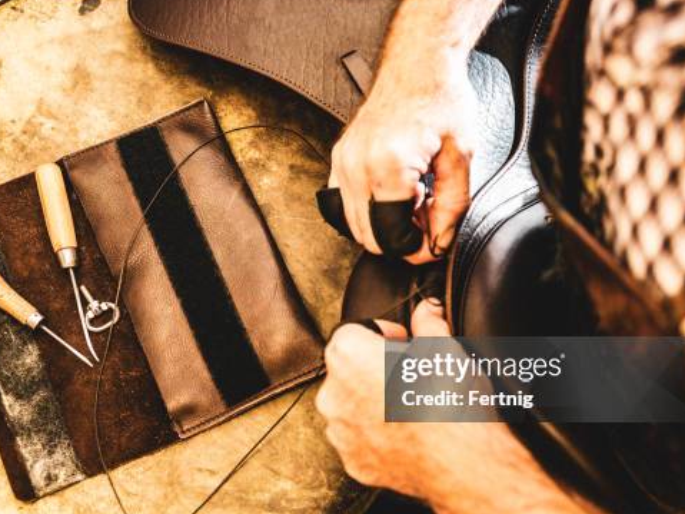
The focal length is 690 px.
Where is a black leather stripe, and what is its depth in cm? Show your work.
Pixel: (192, 268)
Edge pixels: (135, 133), (246, 397)
Size in the image = √((246 - 135)² + (397 - 133)²) = 286 px
True size ≈ 22.3 cm
Depth = focal length · true size / size in the image = 690 · 22.3 / 286 = 53.8 cm
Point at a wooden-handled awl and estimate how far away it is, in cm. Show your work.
Pixel: (62, 231)
Edge pixels: (45, 165), (96, 360)
Size in the image = √((96 - 45)² + (360 - 165)²) = 202 px
True size ≈ 15.7 cm
Depth = focal length · true size / size in the image = 690 · 15.7 / 202 = 53.6 cm
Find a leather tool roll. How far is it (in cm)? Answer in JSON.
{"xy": [169, 312], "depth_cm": 53.5}
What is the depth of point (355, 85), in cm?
54.5
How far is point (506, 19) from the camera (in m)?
0.54
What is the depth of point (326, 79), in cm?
55.0
